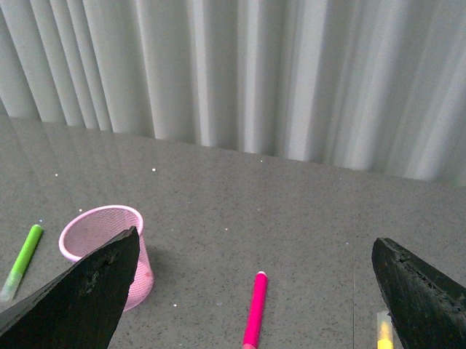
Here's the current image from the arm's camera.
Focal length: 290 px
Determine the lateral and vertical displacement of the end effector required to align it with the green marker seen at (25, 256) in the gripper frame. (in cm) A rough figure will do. You'd move 31 cm to the left and 23 cm down.
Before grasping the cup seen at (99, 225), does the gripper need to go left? yes
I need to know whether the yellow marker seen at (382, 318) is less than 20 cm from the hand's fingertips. no
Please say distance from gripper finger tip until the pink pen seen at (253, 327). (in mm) 265 mm in a straight line.
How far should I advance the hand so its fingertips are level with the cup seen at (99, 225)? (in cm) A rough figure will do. Around 21 cm forward.
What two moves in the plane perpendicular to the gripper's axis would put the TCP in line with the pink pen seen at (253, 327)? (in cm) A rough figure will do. To line the gripper up with the pink pen seen at (253, 327) in its own frame, it should move 1 cm to the right and 24 cm down.
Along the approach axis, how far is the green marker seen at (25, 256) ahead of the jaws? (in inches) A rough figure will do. About 9 in along the axis.
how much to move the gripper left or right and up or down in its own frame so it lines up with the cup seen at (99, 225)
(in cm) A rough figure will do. To center the cup seen at (99, 225) on the tool axis, the gripper moves 18 cm to the left and 16 cm down.
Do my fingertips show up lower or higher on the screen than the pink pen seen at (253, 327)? The fingertips are higher in the picture.
